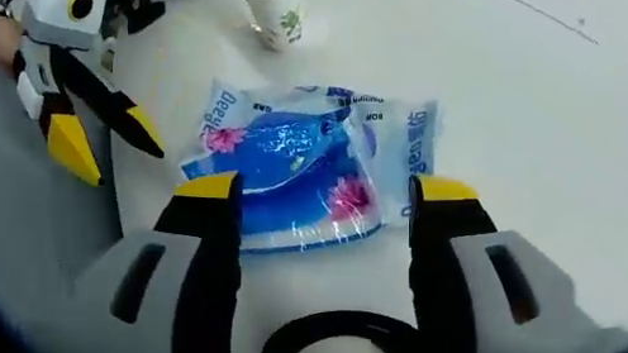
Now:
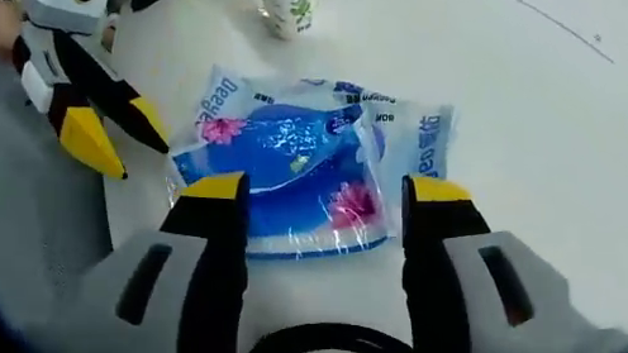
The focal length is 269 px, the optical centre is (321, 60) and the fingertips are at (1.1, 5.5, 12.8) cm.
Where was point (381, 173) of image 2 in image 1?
[374, 167]
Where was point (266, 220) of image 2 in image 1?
[270, 217]
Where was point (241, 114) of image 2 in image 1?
[242, 123]
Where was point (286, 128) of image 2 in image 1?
[284, 133]
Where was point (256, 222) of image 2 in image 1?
[260, 219]
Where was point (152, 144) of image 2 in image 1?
[149, 150]
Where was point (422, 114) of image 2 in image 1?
[409, 111]
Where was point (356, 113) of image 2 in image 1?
[346, 113]
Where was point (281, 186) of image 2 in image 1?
[282, 185]
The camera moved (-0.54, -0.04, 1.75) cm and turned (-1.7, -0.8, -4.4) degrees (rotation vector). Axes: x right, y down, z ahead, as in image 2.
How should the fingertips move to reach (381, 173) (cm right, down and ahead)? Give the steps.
Match in image 1: (374, 167)
Lens distortion: too large to triangulate
Depth by eye ≈ 16.7 cm
Right of the camera ≈ 4.0 cm
Down from the camera ≈ 7.6 cm
Offset = (right, down, depth) − fingertips = (4.0, 7.6, 16.7) − (1.1, 5.5, 12.8) = (2.9, 2.1, 3.9) cm
Is that point where the fingertips would close? no
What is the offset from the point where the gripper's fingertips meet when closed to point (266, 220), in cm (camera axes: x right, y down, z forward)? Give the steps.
Match in image 1: (270, 217)
Lens distortion: large, but it has little effect on this depth
Corrected for the turn = (270, 217) rotated by (1.7, 0.8, 4.4) degrees = (263, 202)
Shift in y = 202 − 220 = -18 px
Pixels from centre = 202 − 60 = 142 px
Depth = (focal length × move down − pixels from centre × move ahead) / shift = (269 × (-0.04) − 142 × 1.75) / (-18) = (-10.76 − 248.5) / (-18) = -259.26 / (-18) = 14.4 cm
Right of the camera ≈ -3.4 cm
Down from the camera ≈ 10.1 cm
Offset = (right, down, depth) − fingertips = (-3.4, 10.1, 14.4) − (1.1, 5.5, 12.8) = (-4.5, 4.6, 1.6) cm
Is that point where the fingertips would close? no
